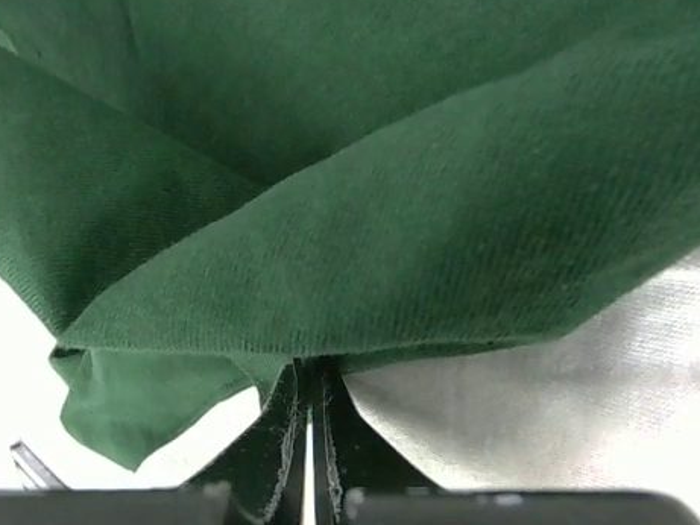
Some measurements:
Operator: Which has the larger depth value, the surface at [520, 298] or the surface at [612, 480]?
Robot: the surface at [612, 480]
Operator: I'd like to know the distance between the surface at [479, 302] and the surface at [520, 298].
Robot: 0.005 meters
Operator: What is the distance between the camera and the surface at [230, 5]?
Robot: 0.122 meters
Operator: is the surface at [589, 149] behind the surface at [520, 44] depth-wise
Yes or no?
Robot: no
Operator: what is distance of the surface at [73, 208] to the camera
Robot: 0.108 meters
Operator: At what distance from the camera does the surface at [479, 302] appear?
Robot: 0.078 meters
